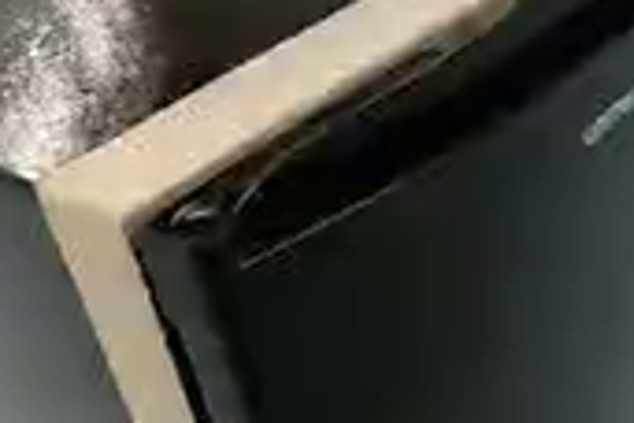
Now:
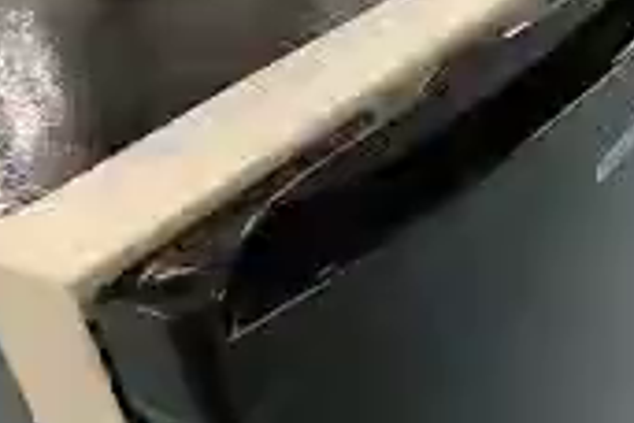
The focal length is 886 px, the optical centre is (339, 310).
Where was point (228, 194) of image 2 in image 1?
[257, 144]
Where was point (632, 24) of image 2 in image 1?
out of view
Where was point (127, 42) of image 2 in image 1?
out of view
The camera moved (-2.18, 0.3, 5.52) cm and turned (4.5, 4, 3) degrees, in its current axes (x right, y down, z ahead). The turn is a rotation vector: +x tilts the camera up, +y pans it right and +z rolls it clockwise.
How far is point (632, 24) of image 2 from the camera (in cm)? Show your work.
Same point in image 1: out of view, so can't triangulate
Depth by eye ≈ 34.1 cm
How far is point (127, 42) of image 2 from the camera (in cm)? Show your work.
Same point in image 1: out of view, so can't triangulate
Depth by eye ≈ 36.9 cm
